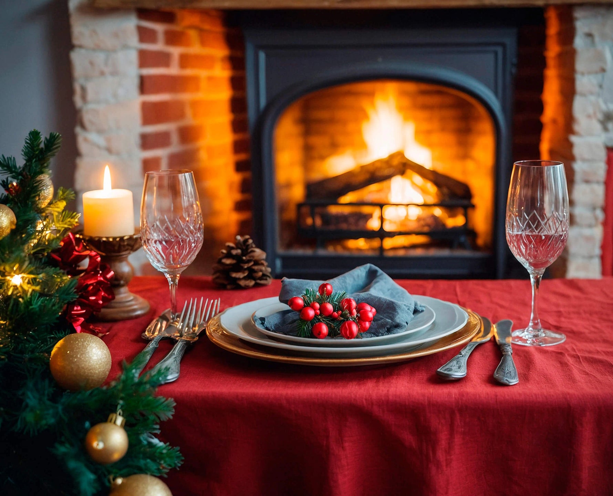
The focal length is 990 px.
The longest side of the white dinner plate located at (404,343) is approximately 30 centimeters.
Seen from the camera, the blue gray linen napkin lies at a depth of 133 centimeters.
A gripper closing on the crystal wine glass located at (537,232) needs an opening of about 8 centimeters.
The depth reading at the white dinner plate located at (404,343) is 117 centimeters.
